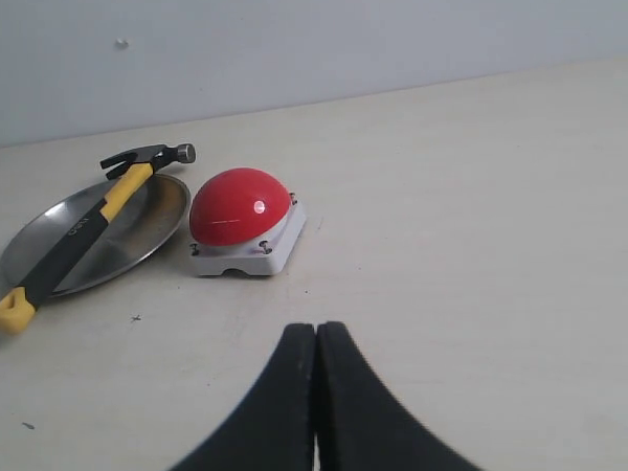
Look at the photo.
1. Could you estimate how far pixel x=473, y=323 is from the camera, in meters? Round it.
It's 0.36 meters away.
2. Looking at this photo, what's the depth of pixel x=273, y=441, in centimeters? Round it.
Maybe 7 centimeters.
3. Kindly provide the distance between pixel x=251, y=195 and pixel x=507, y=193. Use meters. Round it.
Around 0.22 meters.
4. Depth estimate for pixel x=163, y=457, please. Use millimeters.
Roughly 333 millimeters from the viewpoint.
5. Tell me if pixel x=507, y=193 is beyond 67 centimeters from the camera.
No.
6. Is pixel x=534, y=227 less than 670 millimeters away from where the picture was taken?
Yes.
